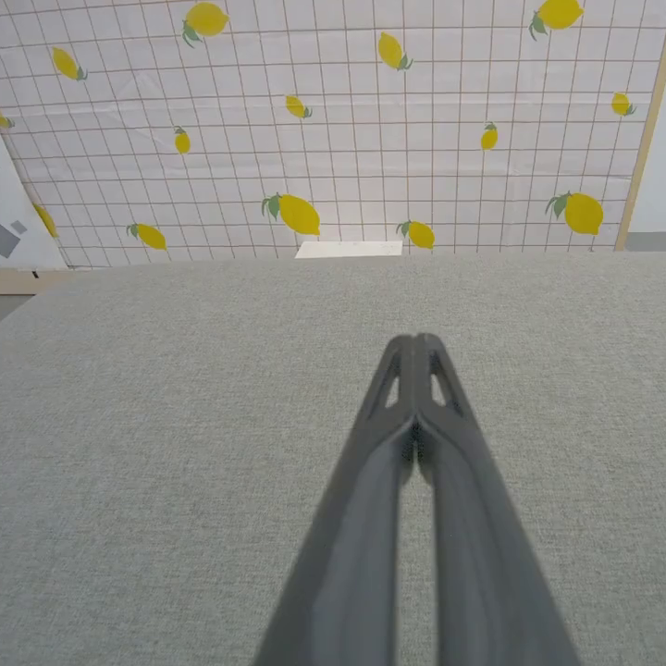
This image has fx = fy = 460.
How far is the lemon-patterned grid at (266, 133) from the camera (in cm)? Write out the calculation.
Real size ~ 125.1 cm
Opposite edges: (4, 133), (642, 133)
Size in the image = 642 - 4 = 638 px
Depth = focal length * real size / size in the image = 460 * 125.1 / 638 = 90.2 cm
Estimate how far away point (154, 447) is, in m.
0.27
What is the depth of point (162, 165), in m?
0.92
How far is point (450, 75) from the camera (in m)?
0.80
